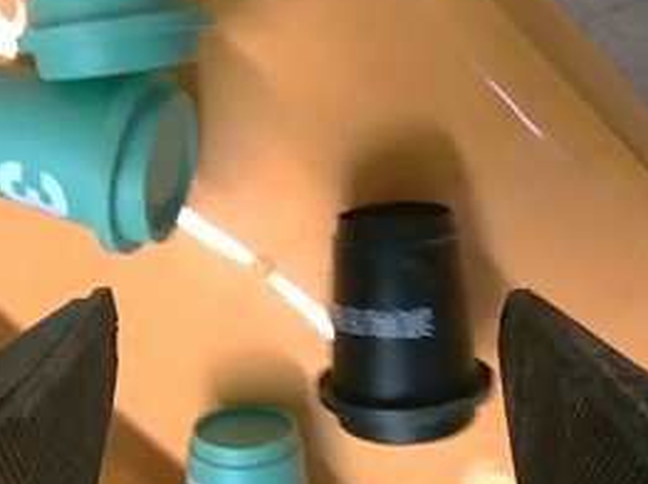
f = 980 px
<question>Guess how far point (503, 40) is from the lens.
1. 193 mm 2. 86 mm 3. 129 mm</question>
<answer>1</answer>
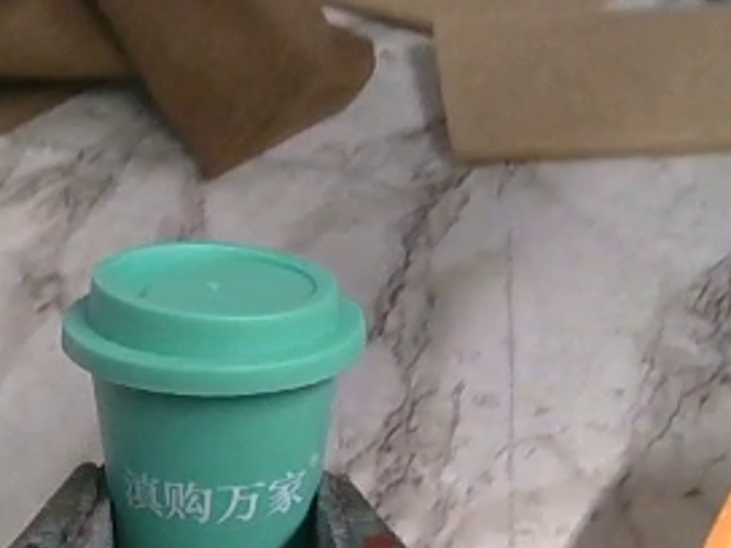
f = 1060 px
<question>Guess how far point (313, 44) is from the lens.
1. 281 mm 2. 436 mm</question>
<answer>2</answer>
